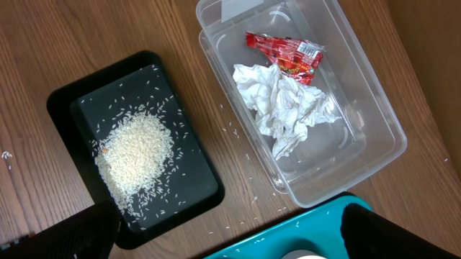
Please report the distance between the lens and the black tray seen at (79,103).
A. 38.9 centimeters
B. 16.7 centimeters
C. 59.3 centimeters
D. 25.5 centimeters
A. 38.9 centimeters
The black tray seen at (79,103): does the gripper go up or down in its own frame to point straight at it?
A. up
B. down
B. down
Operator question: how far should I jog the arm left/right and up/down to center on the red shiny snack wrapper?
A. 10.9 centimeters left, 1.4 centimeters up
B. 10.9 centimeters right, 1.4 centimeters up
B. 10.9 centimeters right, 1.4 centimeters up
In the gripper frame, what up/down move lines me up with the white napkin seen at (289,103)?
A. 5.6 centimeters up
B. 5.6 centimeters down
B. 5.6 centimeters down
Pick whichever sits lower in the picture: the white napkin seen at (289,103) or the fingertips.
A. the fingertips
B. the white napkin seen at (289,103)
A. the fingertips
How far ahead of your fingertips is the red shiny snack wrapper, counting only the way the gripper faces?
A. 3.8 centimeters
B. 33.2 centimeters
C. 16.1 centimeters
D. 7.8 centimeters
B. 33.2 centimeters
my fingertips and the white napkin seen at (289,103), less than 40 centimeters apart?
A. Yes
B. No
A. Yes
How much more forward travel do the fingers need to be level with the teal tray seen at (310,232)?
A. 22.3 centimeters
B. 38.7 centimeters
A. 22.3 centimeters
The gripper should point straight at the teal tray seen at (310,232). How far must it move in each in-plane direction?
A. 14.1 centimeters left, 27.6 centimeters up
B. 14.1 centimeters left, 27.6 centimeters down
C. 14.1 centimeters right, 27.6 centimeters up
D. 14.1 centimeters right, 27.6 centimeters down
D. 14.1 centimeters right, 27.6 centimeters down
